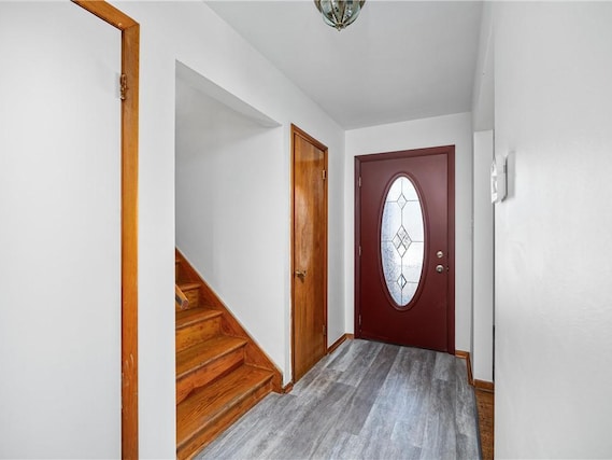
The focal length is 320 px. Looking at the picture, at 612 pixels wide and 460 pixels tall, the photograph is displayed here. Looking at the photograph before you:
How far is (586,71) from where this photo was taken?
43cm

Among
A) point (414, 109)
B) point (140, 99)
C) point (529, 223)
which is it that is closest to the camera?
point (529, 223)

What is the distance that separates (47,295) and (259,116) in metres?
1.64

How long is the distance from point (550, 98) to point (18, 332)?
1534 mm

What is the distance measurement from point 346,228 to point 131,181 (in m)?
2.71

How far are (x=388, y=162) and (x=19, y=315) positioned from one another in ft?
10.7

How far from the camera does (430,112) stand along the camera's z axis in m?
3.19

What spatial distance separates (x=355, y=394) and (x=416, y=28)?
253cm

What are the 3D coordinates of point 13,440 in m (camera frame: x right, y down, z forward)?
(-0.91, 0.65, 1.02)

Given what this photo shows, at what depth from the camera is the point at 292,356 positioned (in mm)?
2611

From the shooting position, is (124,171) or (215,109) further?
(215,109)

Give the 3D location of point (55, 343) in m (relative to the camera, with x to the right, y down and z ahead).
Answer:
(-0.85, 0.39, 1.11)

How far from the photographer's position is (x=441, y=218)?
330 centimetres

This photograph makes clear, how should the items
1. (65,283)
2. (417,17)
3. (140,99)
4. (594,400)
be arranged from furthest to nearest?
1. (417,17)
2. (140,99)
3. (65,283)
4. (594,400)

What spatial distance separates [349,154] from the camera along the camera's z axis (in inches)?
149

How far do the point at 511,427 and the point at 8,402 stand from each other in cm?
153

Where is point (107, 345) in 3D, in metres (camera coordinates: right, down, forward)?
(-0.77, 0.45, 1.26)

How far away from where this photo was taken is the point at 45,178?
43.0 inches

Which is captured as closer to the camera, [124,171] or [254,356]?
[124,171]

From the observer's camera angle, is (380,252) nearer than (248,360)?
No

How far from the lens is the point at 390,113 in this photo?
324cm

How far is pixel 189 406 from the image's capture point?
6.78ft

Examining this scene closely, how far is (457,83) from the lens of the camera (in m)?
2.56
